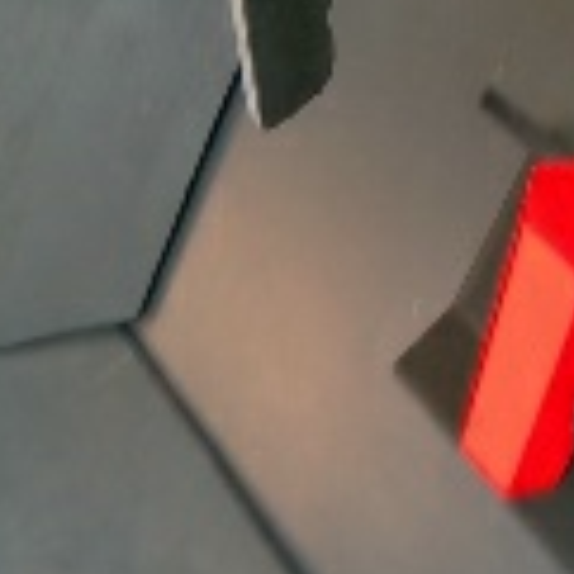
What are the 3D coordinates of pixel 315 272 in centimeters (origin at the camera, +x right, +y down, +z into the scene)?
(1.7, -0.5, 41.6)

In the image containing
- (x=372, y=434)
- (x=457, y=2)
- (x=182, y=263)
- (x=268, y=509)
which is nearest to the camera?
(x=457, y=2)

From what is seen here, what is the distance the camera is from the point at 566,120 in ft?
1.093

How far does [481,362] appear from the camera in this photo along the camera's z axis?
0.308 m

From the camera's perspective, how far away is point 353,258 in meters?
0.401

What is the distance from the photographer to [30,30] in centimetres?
43.9

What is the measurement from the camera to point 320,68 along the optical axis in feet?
0.529

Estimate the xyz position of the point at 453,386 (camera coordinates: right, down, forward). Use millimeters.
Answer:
(77, 34, 335)

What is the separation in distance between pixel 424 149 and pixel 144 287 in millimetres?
197

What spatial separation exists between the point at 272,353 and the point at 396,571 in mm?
118

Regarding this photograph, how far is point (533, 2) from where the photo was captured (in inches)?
13.56

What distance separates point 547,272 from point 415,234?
0.140 m

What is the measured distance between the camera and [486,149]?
1.169 ft

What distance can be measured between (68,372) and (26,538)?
0.084 metres

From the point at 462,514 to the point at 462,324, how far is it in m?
0.072

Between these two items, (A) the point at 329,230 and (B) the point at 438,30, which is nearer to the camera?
(B) the point at 438,30

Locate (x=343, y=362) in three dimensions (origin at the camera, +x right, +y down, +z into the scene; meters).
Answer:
(0.032, 0.031, 0.403)

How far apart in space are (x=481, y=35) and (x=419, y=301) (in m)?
0.103

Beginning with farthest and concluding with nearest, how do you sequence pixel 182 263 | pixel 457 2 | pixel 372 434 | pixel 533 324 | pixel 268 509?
pixel 182 263
pixel 268 509
pixel 372 434
pixel 457 2
pixel 533 324

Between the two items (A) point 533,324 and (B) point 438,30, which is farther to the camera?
(B) point 438,30

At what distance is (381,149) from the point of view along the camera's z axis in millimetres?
392

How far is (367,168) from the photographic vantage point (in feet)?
1.302

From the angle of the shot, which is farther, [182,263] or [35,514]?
[182,263]
